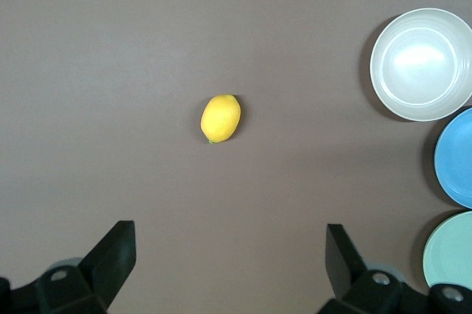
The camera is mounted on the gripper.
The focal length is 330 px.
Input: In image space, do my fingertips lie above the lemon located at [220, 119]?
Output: no
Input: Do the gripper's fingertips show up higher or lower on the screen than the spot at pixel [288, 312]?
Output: higher
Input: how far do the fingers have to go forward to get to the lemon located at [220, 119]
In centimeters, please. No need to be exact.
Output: 38
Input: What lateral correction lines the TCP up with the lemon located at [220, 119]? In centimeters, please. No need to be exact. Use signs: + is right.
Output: -4
